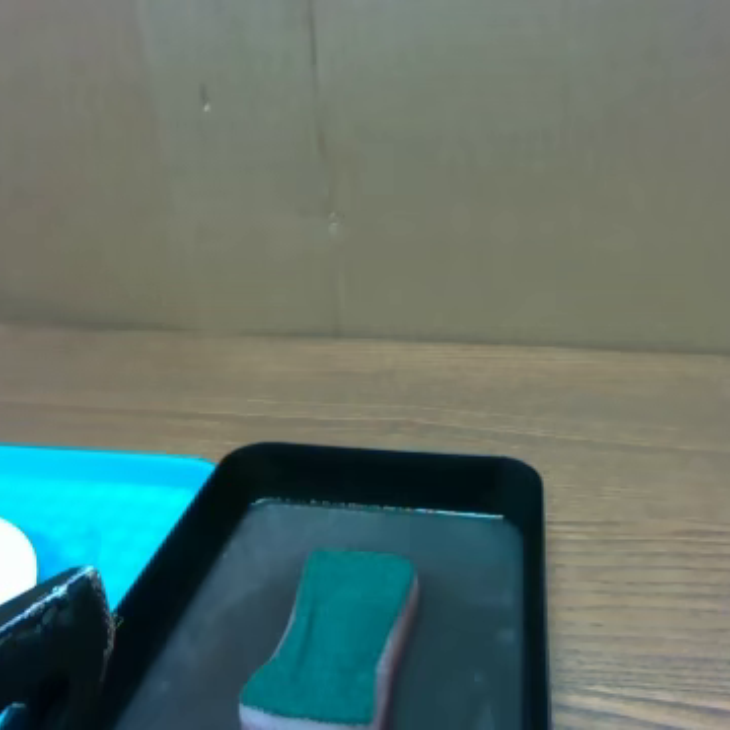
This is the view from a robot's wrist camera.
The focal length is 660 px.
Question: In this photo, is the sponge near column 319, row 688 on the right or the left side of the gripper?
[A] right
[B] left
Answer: B

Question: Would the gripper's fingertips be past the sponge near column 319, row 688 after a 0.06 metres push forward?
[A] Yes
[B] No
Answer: B

